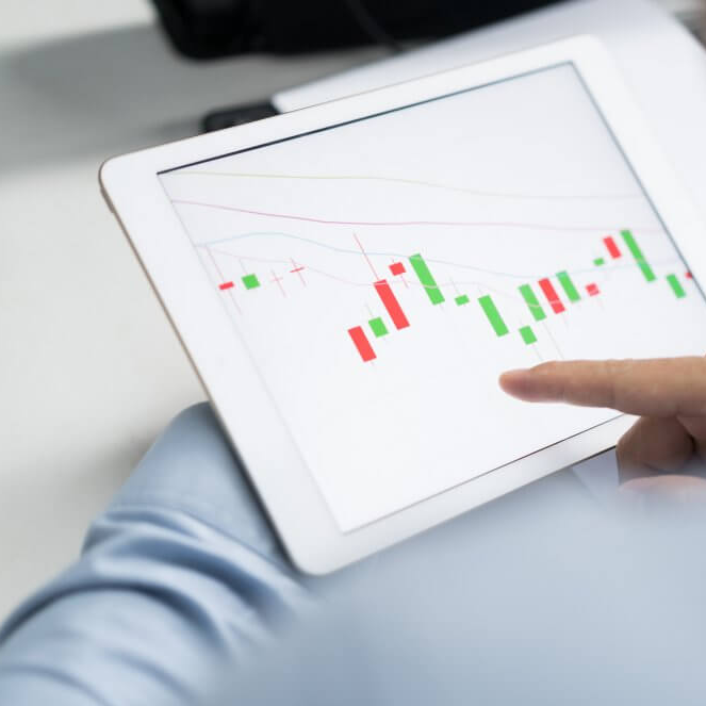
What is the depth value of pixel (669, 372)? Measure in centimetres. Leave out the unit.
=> 57.5
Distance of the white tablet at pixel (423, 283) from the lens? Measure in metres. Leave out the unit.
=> 0.585
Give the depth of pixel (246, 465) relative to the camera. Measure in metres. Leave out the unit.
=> 0.532
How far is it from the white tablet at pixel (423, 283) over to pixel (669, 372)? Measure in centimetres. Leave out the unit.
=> 11.3
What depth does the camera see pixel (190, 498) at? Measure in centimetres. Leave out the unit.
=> 54.1
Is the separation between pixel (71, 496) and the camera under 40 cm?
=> no
